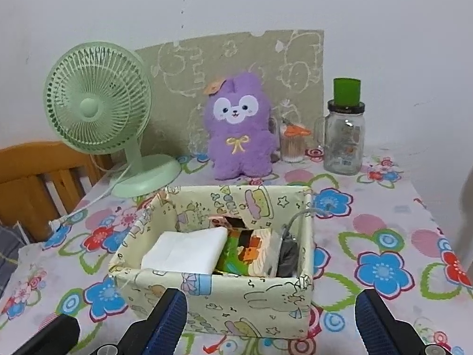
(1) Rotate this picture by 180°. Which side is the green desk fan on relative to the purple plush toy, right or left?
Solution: right
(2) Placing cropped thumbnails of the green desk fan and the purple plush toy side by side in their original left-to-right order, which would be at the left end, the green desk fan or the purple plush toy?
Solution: the green desk fan
